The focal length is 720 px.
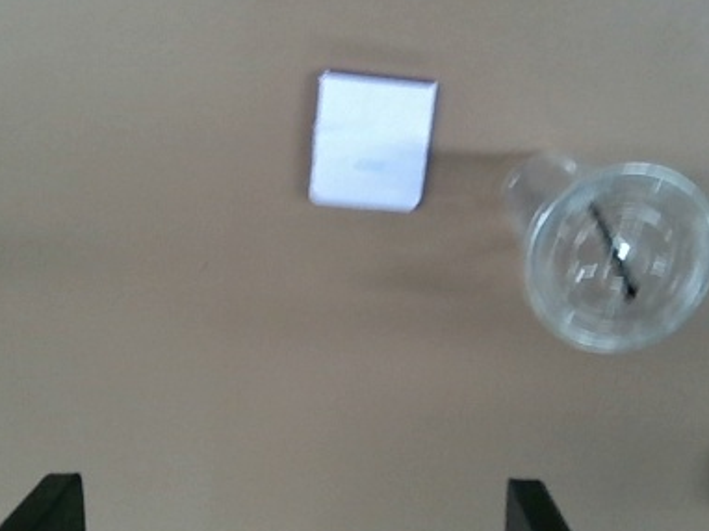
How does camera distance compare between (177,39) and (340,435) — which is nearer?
(177,39)

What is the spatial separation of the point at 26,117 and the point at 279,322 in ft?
0.73

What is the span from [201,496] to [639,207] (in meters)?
0.40

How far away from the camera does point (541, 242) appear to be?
1.197ft

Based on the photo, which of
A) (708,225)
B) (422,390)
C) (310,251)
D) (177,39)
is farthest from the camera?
(422,390)

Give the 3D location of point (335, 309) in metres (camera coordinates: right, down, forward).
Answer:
(-0.014, 0.031, 0.525)

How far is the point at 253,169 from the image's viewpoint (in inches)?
19.29

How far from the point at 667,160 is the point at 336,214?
0.23 metres

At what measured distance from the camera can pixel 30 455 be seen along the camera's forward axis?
552mm

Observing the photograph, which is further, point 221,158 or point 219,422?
point 219,422

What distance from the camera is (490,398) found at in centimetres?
55.3

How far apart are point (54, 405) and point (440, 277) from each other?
30.3 cm

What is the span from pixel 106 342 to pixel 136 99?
0.586 feet

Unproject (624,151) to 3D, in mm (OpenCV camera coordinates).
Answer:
(188, -80, 496)

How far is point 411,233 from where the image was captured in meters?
0.51

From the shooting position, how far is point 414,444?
0.56 metres

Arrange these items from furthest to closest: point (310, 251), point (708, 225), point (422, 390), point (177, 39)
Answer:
point (422, 390)
point (310, 251)
point (177, 39)
point (708, 225)

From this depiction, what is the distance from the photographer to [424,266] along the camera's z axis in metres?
0.52

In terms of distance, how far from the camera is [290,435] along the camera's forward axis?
1.821ft

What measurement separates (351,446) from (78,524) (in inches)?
16.59

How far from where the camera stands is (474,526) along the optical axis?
1.930 feet

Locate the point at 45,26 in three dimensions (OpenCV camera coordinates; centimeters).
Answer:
(-19.9, -15.4, 45.3)

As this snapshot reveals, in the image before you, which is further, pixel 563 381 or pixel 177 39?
pixel 563 381
